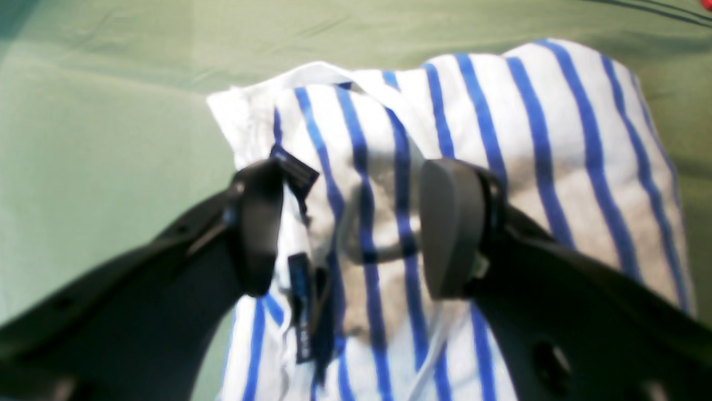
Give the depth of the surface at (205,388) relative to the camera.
186mm

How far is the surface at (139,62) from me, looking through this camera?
257mm

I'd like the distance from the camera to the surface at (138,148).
237mm

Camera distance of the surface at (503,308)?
84mm

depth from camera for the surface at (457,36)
217mm

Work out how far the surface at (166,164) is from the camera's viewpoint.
229mm

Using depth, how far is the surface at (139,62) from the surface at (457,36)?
240mm

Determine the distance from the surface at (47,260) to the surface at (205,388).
151mm

